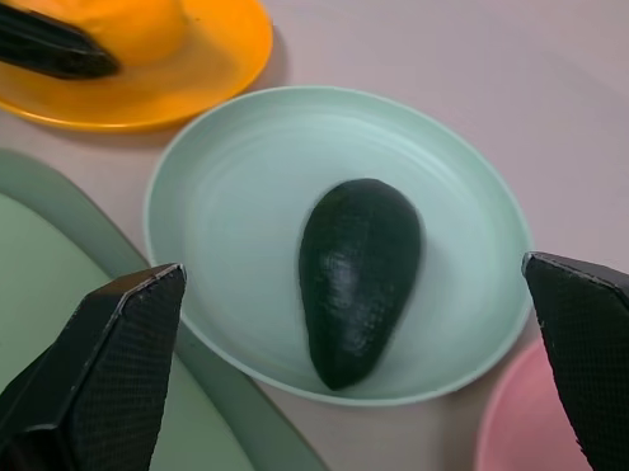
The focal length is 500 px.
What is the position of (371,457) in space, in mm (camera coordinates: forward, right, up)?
(202, 23, -91)

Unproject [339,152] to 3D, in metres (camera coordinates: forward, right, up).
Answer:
(0.302, 0.015, 0.049)

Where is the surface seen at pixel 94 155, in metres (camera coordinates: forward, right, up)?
(0.274, -0.121, 0.044)

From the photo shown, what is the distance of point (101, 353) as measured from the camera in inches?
2.53

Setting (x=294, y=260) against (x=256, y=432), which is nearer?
(x=256, y=432)

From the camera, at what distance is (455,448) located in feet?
0.685

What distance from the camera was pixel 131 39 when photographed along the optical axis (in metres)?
0.273

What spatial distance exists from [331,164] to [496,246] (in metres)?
0.103

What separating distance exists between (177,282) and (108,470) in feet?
0.128

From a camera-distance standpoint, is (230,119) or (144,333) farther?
(230,119)

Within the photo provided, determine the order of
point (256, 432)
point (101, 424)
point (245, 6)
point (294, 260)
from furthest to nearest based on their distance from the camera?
1. point (245, 6)
2. point (294, 260)
3. point (256, 432)
4. point (101, 424)

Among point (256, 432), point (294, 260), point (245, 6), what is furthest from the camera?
point (245, 6)

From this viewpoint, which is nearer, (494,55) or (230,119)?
(230,119)

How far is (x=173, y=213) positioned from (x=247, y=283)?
0.050 m

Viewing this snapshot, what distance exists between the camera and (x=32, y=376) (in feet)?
0.201

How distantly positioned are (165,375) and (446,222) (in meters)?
0.221

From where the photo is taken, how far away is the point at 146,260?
9.36 inches

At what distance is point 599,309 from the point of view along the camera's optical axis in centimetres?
7.7

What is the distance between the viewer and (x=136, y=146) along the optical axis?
0.282m

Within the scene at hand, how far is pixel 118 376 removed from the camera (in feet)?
0.224

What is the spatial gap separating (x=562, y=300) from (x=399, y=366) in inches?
5.50

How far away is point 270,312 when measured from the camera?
0.756 feet

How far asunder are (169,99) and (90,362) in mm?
264
